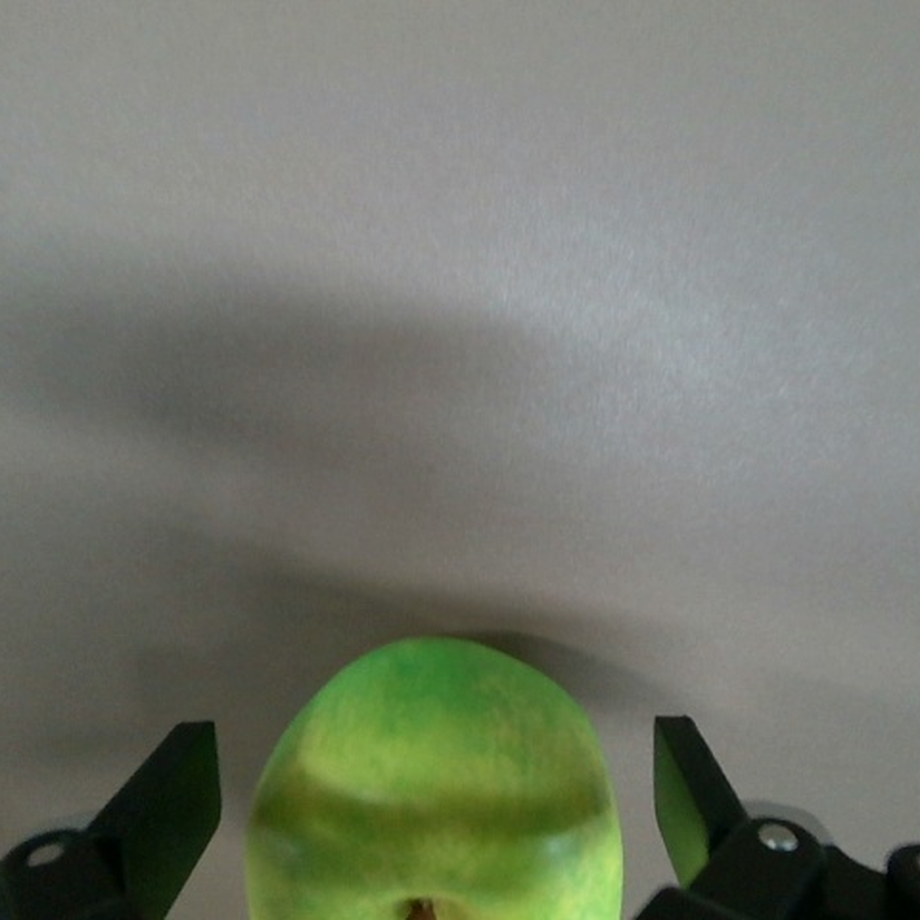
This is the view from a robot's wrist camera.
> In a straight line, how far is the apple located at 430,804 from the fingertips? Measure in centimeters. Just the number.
2.8
